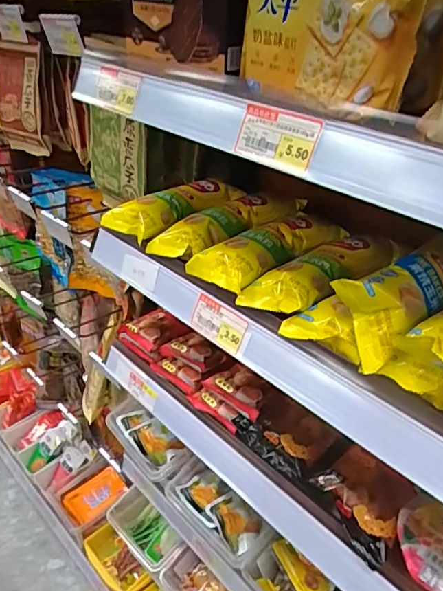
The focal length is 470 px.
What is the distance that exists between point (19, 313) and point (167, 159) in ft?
3.406

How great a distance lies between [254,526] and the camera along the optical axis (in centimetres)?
69.0

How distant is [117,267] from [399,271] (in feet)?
1.150

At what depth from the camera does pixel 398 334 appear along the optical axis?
14.15 inches

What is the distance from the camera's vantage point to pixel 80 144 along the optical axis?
93.3 centimetres

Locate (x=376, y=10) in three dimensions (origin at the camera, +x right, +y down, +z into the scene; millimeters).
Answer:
(98, -180, 291)

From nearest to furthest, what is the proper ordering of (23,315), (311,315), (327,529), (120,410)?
(311,315) → (327,529) → (120,410) → (23,315)

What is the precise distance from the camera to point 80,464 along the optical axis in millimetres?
1346

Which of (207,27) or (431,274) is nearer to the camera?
(431,274)

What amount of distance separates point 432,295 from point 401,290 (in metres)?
0.032

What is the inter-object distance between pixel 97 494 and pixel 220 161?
97.5cm

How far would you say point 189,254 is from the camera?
522mm

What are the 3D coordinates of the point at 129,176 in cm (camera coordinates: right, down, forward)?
(-13.4, -17.3, 68.1)

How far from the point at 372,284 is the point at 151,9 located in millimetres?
378

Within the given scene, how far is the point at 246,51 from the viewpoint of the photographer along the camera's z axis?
0.387 metres

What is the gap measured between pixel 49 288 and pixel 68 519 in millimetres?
608

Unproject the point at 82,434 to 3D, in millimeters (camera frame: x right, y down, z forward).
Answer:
(-414, 415, 1410)

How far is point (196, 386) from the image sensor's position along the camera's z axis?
2.087 ft

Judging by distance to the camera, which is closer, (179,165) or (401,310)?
(401,310)

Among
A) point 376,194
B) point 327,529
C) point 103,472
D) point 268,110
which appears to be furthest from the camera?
point 103,472

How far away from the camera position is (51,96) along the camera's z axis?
0.946m

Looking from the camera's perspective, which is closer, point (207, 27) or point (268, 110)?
point (268, 110)

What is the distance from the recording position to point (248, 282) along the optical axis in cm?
46.8
